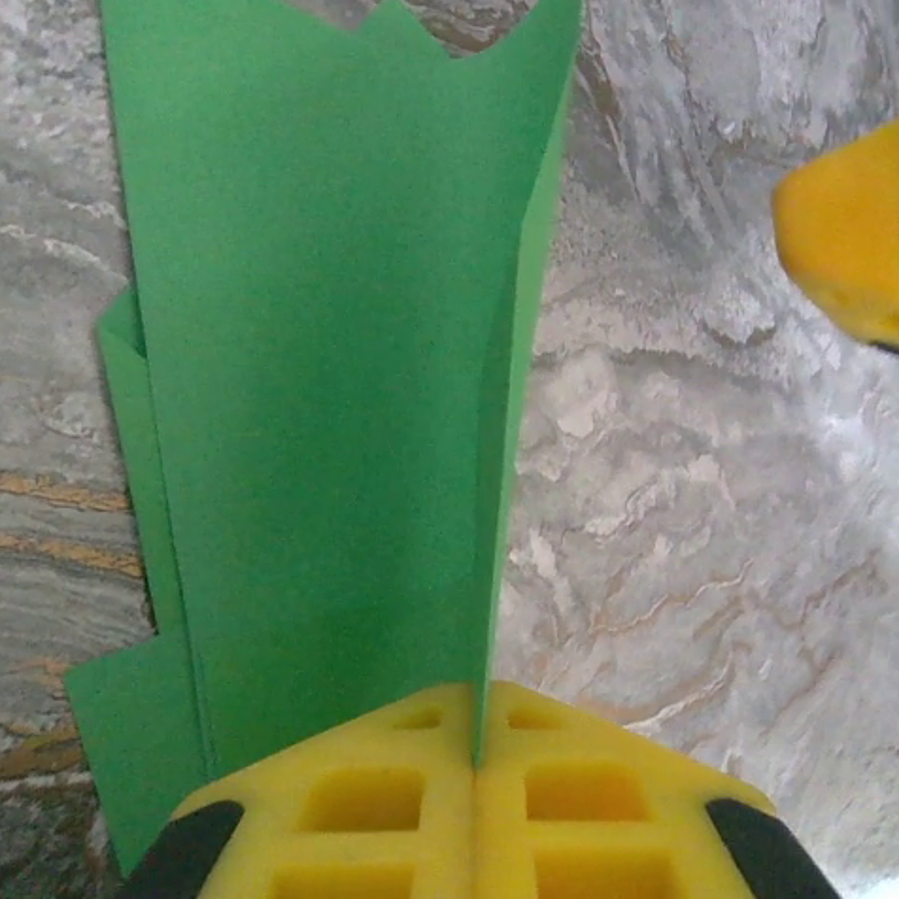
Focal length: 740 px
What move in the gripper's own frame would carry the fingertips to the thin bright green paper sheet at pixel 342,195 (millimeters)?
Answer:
Left by 21 mm, up by 56 mm, forward by 59 mm
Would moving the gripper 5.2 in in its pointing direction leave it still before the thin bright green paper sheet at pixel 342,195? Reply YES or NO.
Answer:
NO
